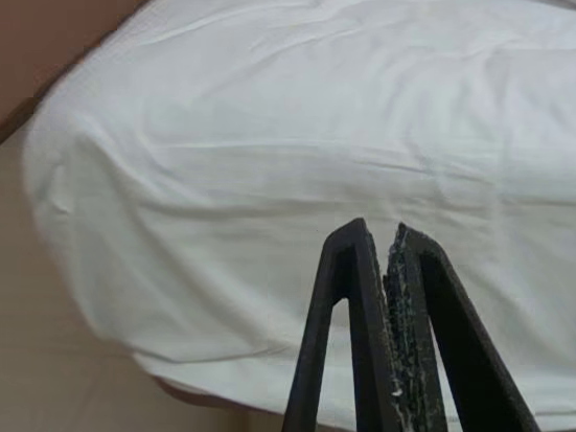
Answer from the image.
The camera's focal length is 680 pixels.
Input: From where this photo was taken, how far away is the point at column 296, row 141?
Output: Its depth is about 528 millimeters.
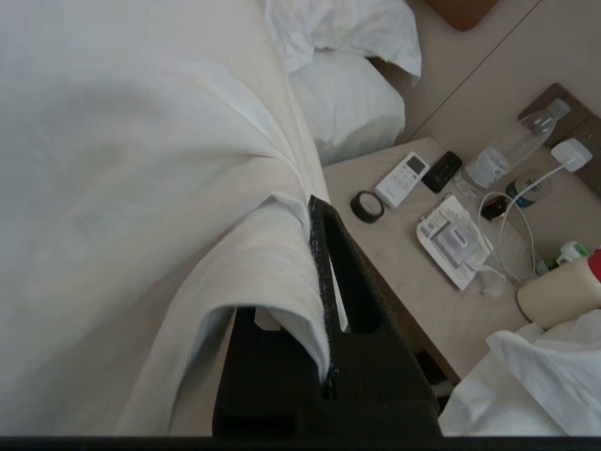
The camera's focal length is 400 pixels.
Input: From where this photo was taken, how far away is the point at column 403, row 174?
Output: Its depth is about 847 millimeters.
